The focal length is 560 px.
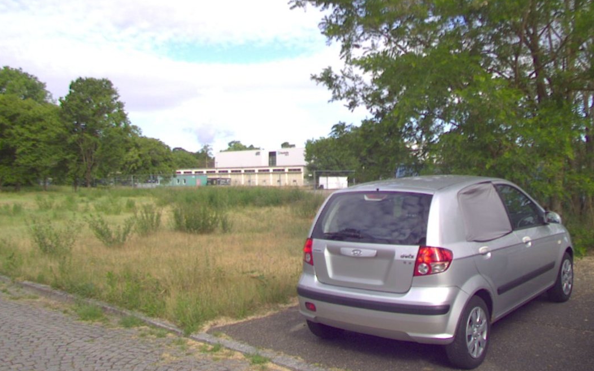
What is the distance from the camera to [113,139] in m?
54.6

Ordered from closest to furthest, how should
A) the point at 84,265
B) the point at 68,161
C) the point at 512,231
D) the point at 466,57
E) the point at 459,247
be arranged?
the point at 459,247 < the point at 512,231 < the point at 466,57 < the point at 84,265 < the point at 68,161

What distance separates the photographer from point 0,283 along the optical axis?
913cm

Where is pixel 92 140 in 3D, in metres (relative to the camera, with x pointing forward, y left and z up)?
(54.65, 19.29, 4.23)

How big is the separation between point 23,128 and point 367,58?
6294 cm

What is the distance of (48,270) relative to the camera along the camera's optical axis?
368 inches

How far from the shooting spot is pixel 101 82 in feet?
188

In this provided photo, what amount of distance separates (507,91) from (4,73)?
86811mm

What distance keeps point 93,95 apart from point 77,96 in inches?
57.2

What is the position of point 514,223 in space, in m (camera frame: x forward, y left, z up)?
(5.10, -2.02, -0.34)

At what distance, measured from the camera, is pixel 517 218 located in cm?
523

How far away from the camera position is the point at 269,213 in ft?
72.8

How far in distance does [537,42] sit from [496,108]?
3524 millimetres

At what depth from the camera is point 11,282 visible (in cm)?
891

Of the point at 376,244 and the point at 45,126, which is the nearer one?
the point at 376,244

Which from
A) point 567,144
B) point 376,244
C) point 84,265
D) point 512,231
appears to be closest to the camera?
point 376,244

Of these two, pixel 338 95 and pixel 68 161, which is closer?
pixel 338 95

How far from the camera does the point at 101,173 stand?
5630 cm

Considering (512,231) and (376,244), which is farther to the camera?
(512,231)

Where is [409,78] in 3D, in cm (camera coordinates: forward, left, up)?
(797, -162, 149)

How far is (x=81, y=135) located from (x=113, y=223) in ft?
134

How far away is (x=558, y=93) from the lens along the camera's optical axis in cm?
1095

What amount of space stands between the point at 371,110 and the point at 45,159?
57.6 m
